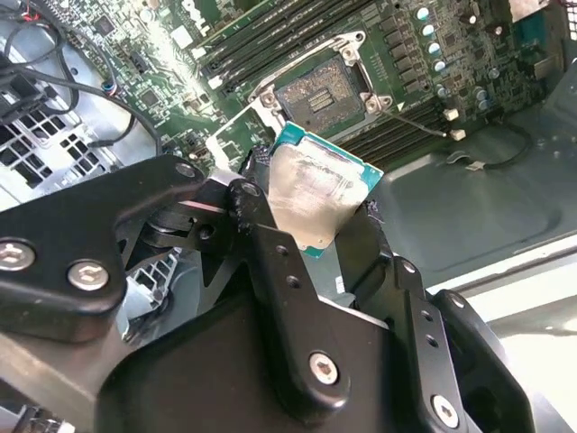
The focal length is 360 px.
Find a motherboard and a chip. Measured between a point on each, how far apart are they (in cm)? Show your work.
Motherboard: pixel (389, 78), depth ≈ 28.3 cm
Chip: pixel (321, 99), depth ≈ 29.0 cm
Difference across the image ≈ 5.6 cm
Depth difference = 29.0 - 28.3 = 0.7 cm
Straight-line distance = sqrt(difference across the image^2 + depth difference^2) = sqrt(5.6^2 + 0.7^2) = 5.6 cm
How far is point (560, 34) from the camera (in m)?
0.237
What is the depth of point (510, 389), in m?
0.086
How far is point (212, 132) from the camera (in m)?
0.312
